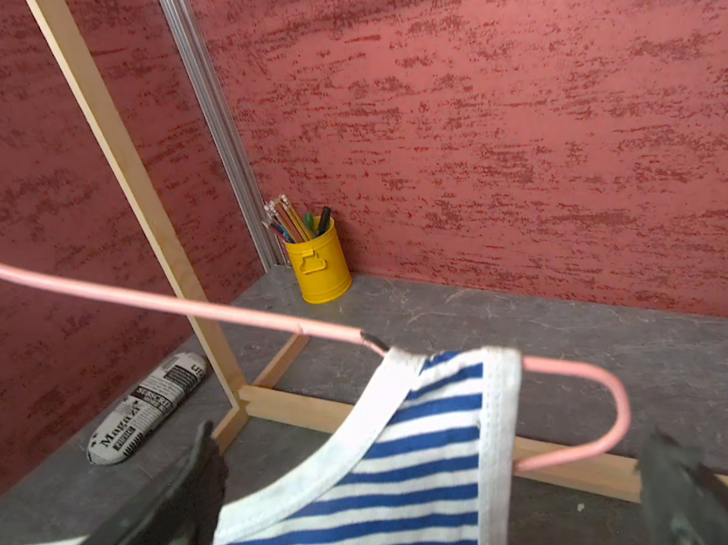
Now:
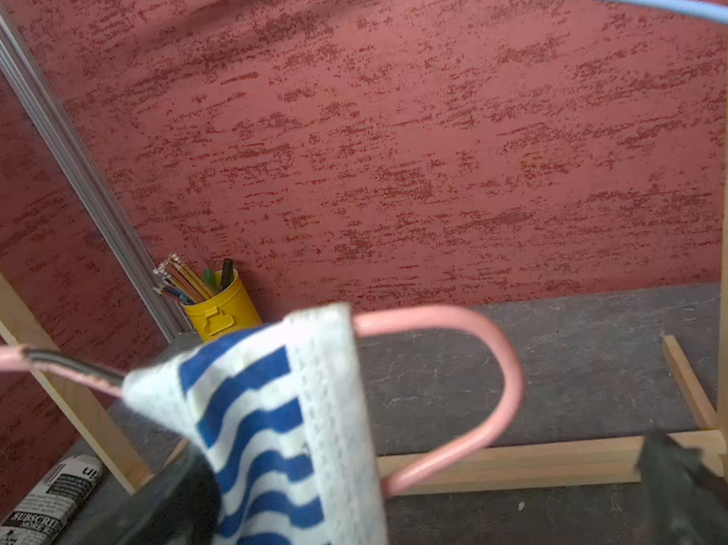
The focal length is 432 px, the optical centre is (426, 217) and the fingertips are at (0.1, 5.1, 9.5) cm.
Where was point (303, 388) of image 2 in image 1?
[486, 389]
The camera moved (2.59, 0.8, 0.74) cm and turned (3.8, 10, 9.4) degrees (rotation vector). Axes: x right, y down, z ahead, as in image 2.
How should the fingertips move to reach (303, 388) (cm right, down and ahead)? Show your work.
Match in image 1: (486, 389)
Lens distortion: small
Corrected for the turn = (486, 389) rotated by (-3.8, -10, -9.4) degrees = (441, 414)
Shift in x = 441 - 303 = 138 px
Pixels from centre = 441 - 426 = 15 px
Depth = (focal length * move right - pixels from centre * move ahead) / shift = (432 * 2.59 - 15 * 0.74) / 138 = (1118.88 - 11.1) / 138 = 1107.78 / 138 = 8.0 cm
Right of the camera ~ -2.3 cm
Down from the camera ~ 3.0 cm
Offset = (right, down, depth) - fingertips = (-2.3, 3.0, 8.0) - (0.1, 5.1, 9.5) = (-2.4, -2.1, -1.5) cm
Would closing now pinch that exact spot? no
